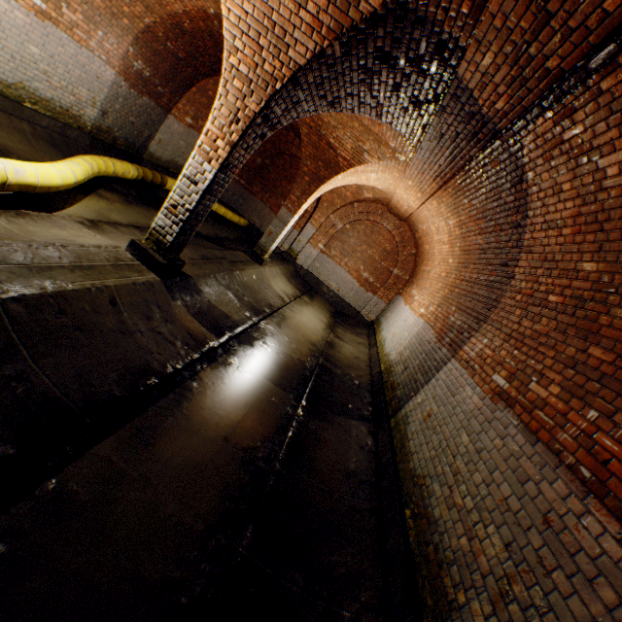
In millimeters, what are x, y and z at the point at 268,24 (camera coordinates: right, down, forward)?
(-485, -3284, 3568)

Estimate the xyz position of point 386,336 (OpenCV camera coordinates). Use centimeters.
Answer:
(244, 83, 1007)

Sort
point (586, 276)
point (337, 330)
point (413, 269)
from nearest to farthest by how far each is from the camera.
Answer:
point (586, 276), point (337, 330), point (413, 269)

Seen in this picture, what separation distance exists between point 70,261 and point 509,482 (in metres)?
5.07

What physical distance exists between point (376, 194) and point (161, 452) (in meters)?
11.1

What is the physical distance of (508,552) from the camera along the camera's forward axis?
230 cm

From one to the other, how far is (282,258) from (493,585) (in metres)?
12.1

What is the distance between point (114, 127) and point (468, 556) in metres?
11.2

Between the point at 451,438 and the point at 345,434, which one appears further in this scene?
the point at 345,434

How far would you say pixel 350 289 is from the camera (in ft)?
47.6

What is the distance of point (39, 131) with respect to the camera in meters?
6.66

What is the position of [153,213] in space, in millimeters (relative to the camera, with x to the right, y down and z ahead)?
(-4340, -2684, 8547)

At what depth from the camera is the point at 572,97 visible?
273 centimetres

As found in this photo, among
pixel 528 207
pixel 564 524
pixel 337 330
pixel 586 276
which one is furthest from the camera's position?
pixel 337 330

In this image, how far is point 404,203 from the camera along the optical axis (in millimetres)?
9961

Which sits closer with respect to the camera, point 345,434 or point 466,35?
point 466,35

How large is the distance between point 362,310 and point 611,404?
12.0 m

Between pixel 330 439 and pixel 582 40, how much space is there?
496 centimetres

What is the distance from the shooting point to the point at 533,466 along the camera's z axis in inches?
102

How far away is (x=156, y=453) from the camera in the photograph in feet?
9.77

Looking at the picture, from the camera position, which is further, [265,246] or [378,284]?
[378,284]

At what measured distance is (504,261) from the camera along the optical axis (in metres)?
4.88

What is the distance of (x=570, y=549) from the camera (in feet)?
6.52
